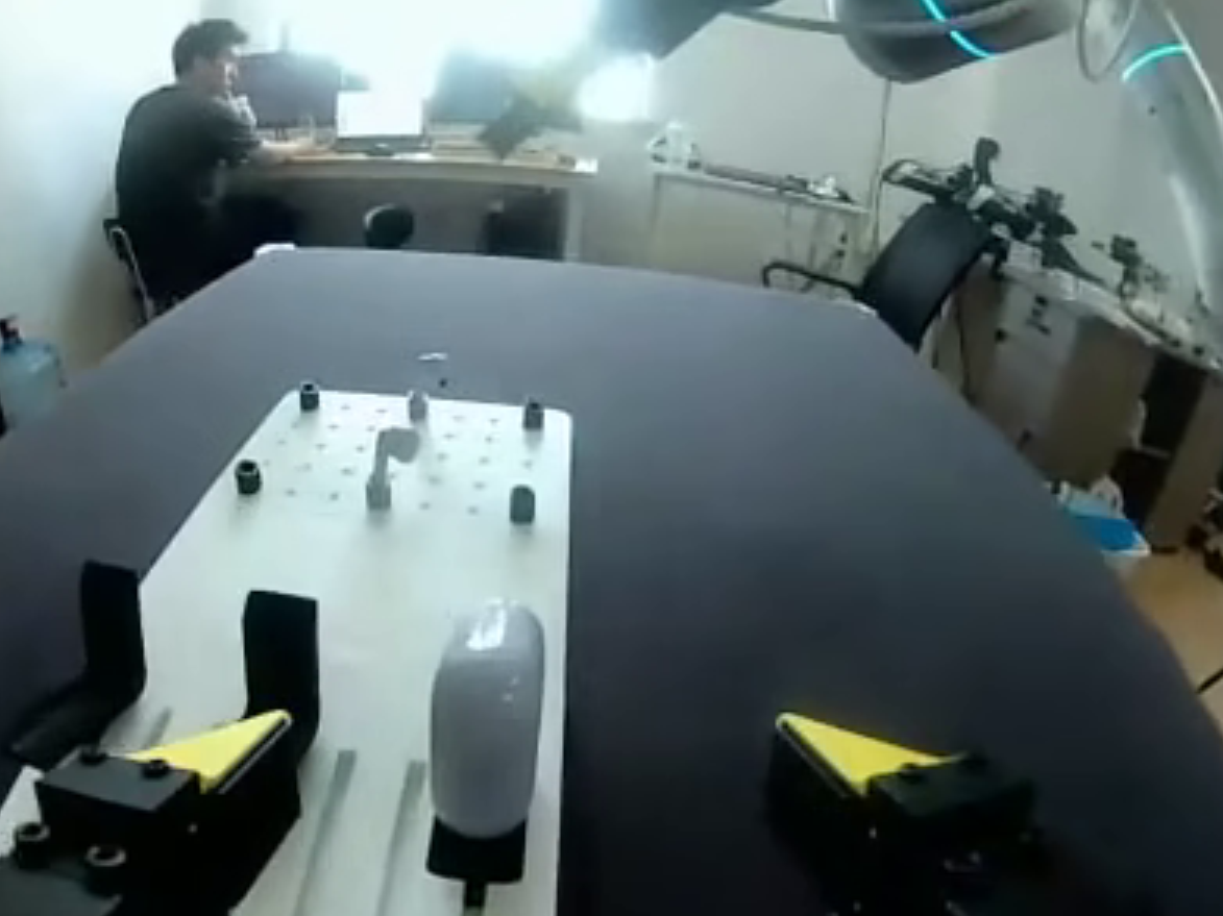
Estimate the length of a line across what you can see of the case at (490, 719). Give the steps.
Real span ≈ 2.1 cm
Opposite edges: (434, 716), (540, 723)
Apparent span = √((540 - 434)² + (723 - 716)²) = 106 px
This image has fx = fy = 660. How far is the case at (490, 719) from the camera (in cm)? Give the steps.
Depth = focal length · real span / apparent span = 660 · 2.1 / 106 = 13.1 cm
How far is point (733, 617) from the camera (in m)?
0.23
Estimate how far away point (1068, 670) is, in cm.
20.6
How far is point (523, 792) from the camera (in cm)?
12.8
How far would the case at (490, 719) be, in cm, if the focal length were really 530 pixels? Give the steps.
Depth = focal length · real span / apparent span = 530 · 2.1 / 106 = 10.5 cm
